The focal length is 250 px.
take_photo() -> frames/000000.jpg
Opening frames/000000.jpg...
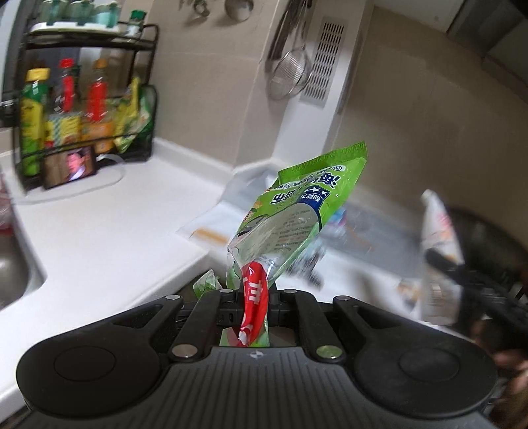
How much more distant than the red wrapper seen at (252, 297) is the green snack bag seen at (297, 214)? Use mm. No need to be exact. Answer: about 32 millimeters
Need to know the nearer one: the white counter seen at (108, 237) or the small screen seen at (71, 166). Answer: the white counter
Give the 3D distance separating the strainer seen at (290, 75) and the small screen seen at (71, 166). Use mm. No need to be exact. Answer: about 577 millimeters
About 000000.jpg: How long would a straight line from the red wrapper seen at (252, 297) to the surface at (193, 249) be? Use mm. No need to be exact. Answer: about 300 millimeters
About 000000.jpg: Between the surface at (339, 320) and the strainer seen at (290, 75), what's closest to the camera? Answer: the surface at (339, 320)
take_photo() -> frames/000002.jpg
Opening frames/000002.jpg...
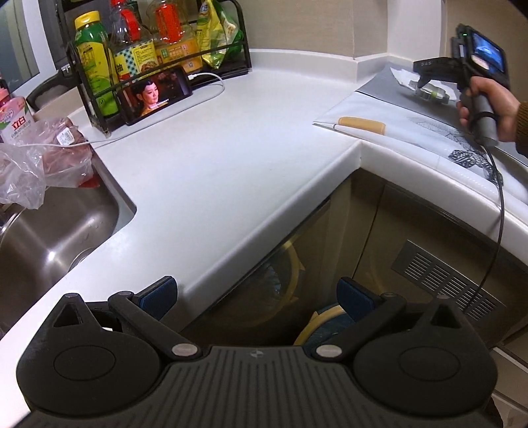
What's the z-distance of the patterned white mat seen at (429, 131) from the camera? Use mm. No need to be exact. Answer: about 243 millimeters
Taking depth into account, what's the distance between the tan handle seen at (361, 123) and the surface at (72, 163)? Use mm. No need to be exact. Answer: about 499 millimeters
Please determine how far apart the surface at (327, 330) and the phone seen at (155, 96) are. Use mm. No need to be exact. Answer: about 602 millimeters
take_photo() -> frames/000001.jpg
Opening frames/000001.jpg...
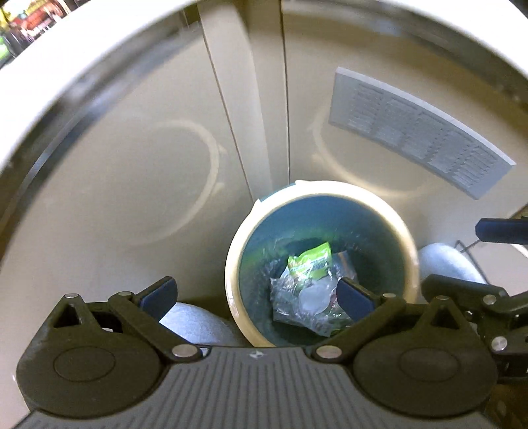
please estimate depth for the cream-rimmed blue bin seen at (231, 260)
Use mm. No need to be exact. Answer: about 358 millimeters
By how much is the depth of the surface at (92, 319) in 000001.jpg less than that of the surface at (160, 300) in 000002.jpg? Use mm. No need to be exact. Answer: 51 millimeters
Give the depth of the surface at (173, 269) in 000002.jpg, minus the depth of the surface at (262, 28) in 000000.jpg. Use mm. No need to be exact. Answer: -248 millimeters
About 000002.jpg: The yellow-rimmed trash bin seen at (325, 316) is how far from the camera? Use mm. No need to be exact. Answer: about 454 millimeters
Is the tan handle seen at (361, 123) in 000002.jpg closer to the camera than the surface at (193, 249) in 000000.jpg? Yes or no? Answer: yes
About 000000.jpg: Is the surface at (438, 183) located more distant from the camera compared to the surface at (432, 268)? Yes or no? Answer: yes
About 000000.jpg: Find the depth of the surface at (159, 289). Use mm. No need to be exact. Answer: about 304 millimeters
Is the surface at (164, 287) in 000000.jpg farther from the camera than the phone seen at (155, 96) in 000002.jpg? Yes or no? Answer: no
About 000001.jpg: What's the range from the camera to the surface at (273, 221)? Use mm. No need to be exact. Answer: about 417 millimeters
